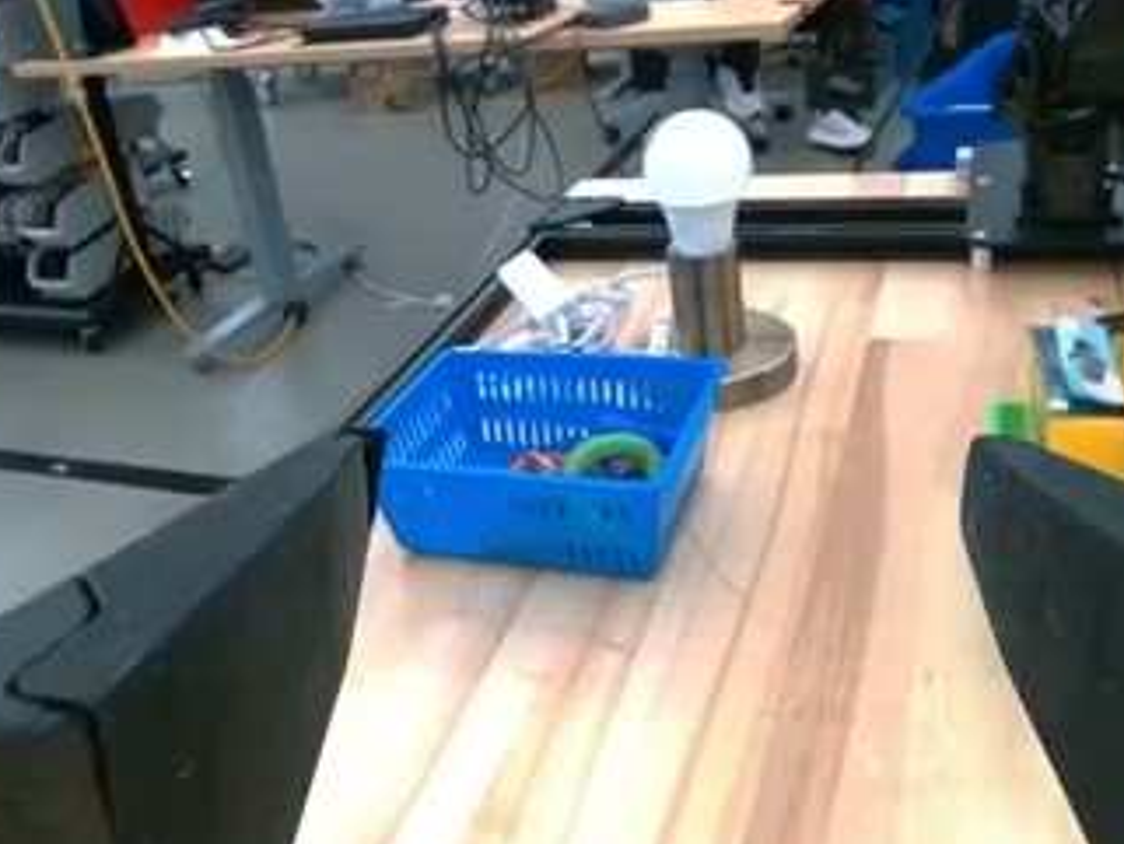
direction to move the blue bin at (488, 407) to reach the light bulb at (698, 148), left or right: right
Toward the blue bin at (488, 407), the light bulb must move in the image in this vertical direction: down.
